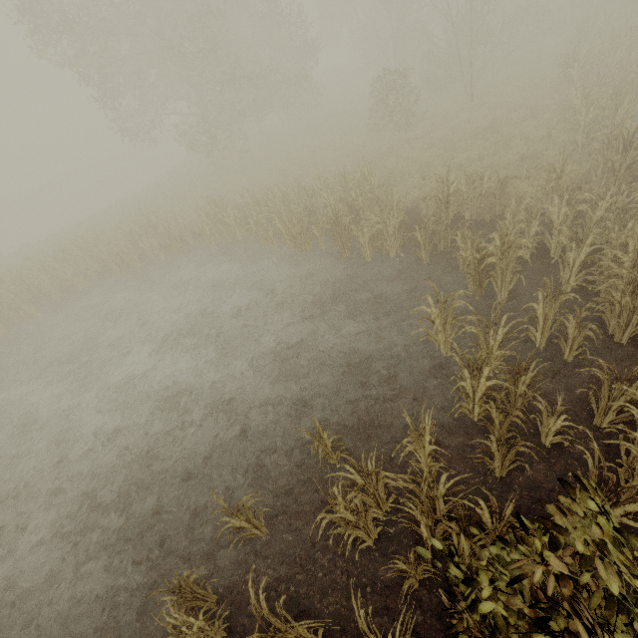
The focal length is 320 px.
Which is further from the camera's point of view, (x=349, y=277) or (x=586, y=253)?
(x=349, y=277)

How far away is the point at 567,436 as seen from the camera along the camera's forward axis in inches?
201

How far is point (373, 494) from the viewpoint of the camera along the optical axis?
14.9 ft

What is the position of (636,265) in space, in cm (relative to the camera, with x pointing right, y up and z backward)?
(540, 91, -543)

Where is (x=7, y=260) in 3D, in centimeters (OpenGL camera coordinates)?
(-2161, 404, -2212)

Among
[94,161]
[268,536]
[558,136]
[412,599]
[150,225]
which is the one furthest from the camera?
[94,161]

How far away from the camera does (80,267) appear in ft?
57.4

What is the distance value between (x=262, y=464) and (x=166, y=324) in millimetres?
7122

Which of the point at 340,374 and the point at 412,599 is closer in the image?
the point at 412,599

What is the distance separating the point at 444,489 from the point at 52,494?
872 centimetres

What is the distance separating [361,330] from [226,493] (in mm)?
4701

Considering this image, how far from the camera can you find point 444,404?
6133 mm

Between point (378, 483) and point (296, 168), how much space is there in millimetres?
18115

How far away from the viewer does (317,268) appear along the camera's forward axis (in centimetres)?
1098

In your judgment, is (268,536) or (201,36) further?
(201,36)

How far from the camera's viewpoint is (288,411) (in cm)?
712

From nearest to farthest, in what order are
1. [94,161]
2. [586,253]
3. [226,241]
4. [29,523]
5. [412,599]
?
[412,599] < [586,253] < [29,523] < [226,241] < [94,161]

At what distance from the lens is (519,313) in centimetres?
711

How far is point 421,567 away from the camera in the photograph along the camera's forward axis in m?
3.89

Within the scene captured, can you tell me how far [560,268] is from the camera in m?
6.96

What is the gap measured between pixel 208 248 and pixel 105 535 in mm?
11626

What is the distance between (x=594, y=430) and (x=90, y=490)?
10.00 m
